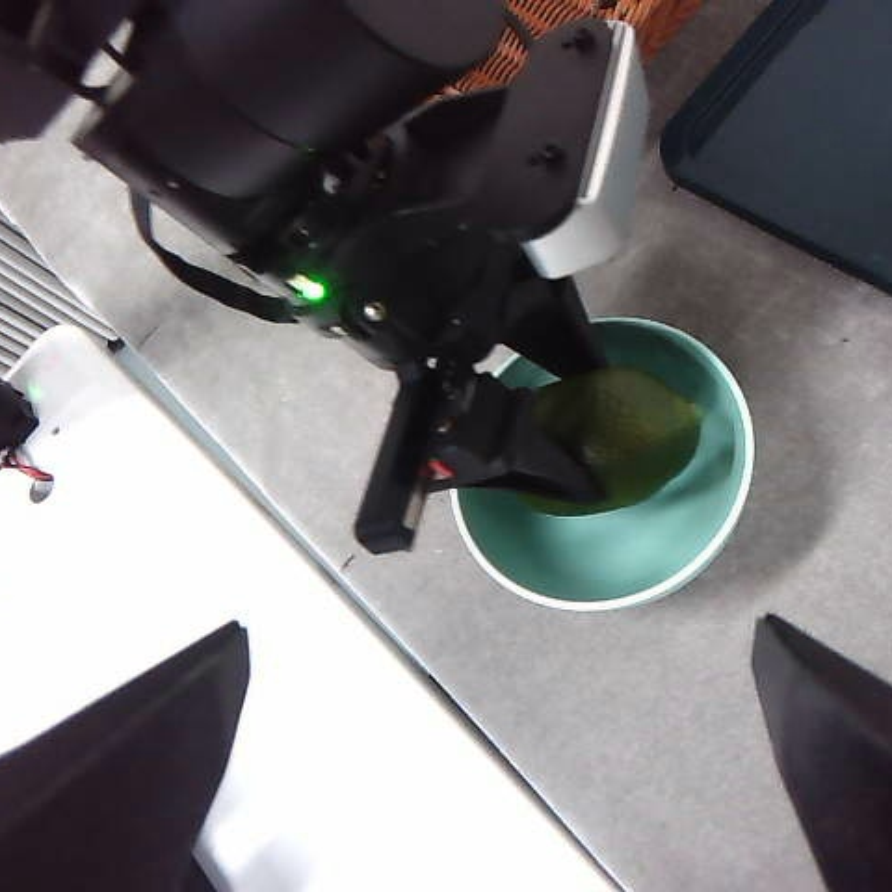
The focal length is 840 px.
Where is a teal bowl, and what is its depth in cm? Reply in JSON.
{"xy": [629, 556], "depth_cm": 34.9}
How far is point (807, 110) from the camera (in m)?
0.403
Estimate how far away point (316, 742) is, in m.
0.380
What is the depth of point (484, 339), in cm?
24.9
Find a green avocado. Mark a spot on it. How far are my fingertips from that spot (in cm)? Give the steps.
Where the fingertips would meet: pixel (508, 644), depth ~ 12.3 cm
Green avocado: pixel (617, 419), depth ~ 28.9 cm
Ahead = object depth - fingertip depth = 28.9 - 12.3 = 16.6 cm
Right of the fingertips ~ 3.9 cm
Down from the fingertips ~ -3.8 cm
Total distance = sqrt(ahead**2 + right**2 + down**2) = sqrt(16.6**2 + 3.9**2 + (-3.8)**2) = 17.5 cm
